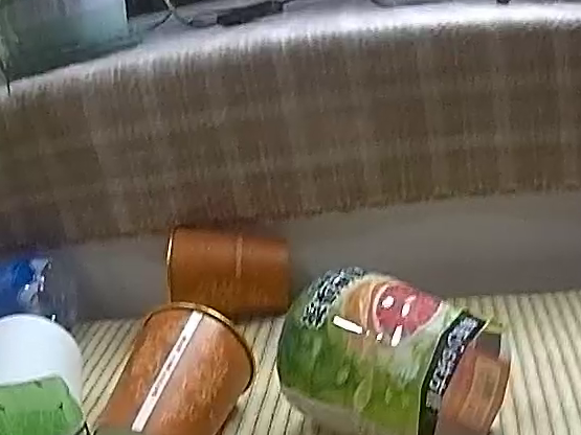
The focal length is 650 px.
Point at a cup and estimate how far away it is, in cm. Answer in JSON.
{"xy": [175, 394], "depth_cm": 32.0}
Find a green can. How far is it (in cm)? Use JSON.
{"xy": [385, 373], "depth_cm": 28.8}
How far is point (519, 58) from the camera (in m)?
0.40
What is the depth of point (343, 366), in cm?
30.1
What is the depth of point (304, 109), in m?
0.43
